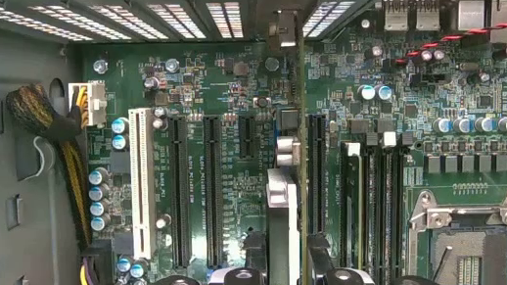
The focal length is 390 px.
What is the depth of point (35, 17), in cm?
14.5
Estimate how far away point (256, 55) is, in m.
0.23
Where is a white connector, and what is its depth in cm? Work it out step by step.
Position in the image: (140, 118)
Endpoints: (141, 108), (146, 257)
Apparent span = sqrt((146 - 141)**2 + (257 - 108)**2) = 149 px
Actual span ~ 8.5 cm
Distance from the camera = focal length * actual span / apparent span = 390 * 8.5 / 149 = 22.2 cm
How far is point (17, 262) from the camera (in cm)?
17.2
